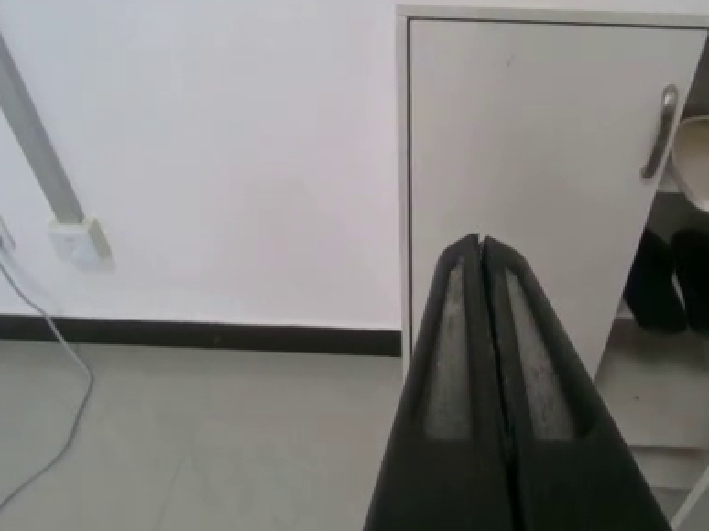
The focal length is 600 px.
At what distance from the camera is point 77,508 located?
878 mm

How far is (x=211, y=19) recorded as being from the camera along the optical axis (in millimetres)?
695

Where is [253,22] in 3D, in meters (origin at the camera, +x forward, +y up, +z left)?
(0.691, 0.269, 0.109)

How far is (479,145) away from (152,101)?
466 millimetres

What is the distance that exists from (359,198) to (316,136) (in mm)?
106

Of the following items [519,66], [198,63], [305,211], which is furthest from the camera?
[305,211]

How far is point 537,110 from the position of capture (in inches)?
17.59

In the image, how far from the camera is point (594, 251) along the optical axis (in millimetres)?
534

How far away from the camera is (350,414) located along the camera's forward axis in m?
0.95

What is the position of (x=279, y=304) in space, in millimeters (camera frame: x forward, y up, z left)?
(984, -63, 118)

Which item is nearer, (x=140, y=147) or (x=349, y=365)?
(x=140, y=147)

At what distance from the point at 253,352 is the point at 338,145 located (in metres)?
0.44

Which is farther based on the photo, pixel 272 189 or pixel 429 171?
pixel 272 189

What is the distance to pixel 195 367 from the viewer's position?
1.04 m

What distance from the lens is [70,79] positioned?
0.77 m

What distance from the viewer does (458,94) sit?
1.453 feet

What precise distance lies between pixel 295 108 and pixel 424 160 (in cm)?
31.5

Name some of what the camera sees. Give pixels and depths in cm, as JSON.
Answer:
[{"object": "black slippers", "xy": [689, 284], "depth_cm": 68.5}]
